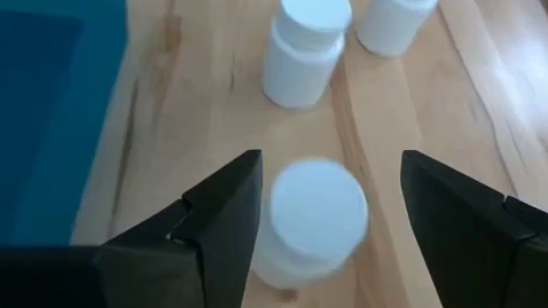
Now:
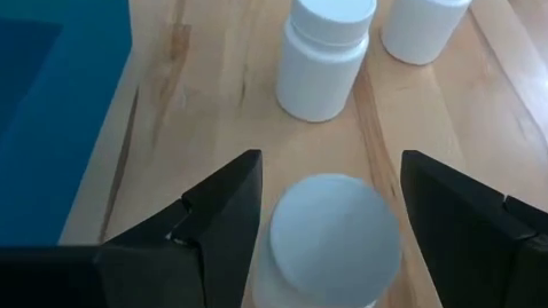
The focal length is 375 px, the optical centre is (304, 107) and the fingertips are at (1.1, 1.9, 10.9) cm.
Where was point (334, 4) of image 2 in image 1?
[315, 12]
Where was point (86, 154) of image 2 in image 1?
[93, 144]
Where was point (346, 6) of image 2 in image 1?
[325, 15]
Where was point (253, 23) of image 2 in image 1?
[240, 15]
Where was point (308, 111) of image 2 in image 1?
[291, 102]
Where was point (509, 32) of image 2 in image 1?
[470, 25]
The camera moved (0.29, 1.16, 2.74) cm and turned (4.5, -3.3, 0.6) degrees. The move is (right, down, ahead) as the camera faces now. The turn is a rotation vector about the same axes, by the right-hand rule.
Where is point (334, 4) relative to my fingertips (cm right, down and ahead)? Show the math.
Match in image 1: (315, 12)
Lens distortion: small
Corrected for the turn = (315, 12) rotated by (-4.5, 3.3, -0.6) degrees = (335, 42)
Shift in y = 42 - 4 = 38 px
Pixels from centre = 42 - 107 = -65 px
Depth = (focal length · move down - pixels from centre · move ahead) / shift = (375 · 1.16 - (-65) · 2.74) / 38 = (435 - (-178.1)) / 38 = 613.1 / 38 = 16.1 cm
Right of the camera = (x - centre x) · depth / focal length = (334 - 304) · 16.1 / 375 = 1.3 cm
Down from the camera = (y - centre y) · depth / focal length = (4 - 107) · 16.1 / 375 = -4.4 cm
From the fingertips = (right, down, depth) - fingertips = (1.3, -4.4, 16.1) - (1.1, 1.9, 10.9) = (0.2, -6.3, 5.2) cm
Would the fingertips close on that exact spot? no
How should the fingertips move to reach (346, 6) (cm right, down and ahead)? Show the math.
Match in image 1: (325, 15)
Lens distortion: small
Corrected for the turn = (325, 15) rotated by (-4.5, 3.3, -0.6) degrees = (345, 45)
Shift in y = 45 - 6 = 39 px
Pixels from centre = 45 - 107 = -62 px
Depth = (focal length · move down - pixels from centre · move ahead) / shift = (375 · 1.16 - (-62) · 2.74) / 39 = (435 - (-169.88)) / 39 = 604.88 / 39 = 15.5 cm
Right of the camera = (x - centre x) · depth / focal length = (346 - 304) · 15.5 / 375 = 1.7 cm
Down from the camera = (y - centre y) · depth / focal length = (6 - 107) · 15.5 / 375 = -4.2 cm
From the fingertips = (right, down, depth) - fingertips = (1.7, -4.2, 15.5) - (1.1, 1.9, 10.9) = (0.6, -6.1, 4.6) cm
Would the fingertips close on that exact spot? no
